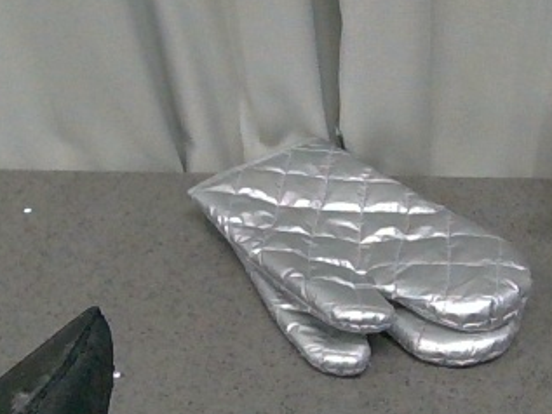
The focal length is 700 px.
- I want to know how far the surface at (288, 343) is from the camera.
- Approx. 49.3 centimetres.
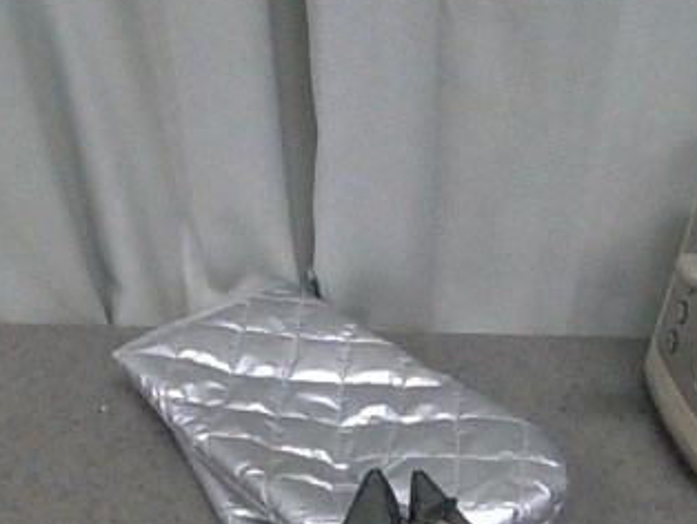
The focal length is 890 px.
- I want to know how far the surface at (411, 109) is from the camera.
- Approx. 57.1 centimetres.
